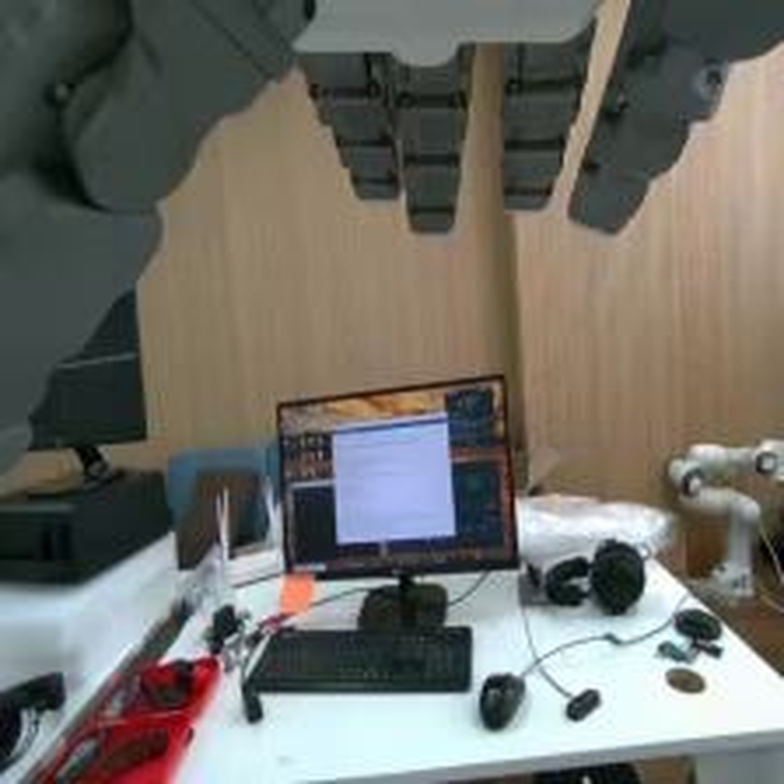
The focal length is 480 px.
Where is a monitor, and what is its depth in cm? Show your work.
Location: (397, 484)
Endpoints: (284, 498), (508, 482)
Span in the image = √((508 - 284)² + (498 - 482)²) = 225 px
True span ≈ 51.1 cm
Distance = focal length · true span / span in the image = 480 · 51.1 / 225 = 109.0 cm
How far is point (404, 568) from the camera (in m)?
1.066
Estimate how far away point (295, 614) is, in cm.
115.3
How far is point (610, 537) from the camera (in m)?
1.102
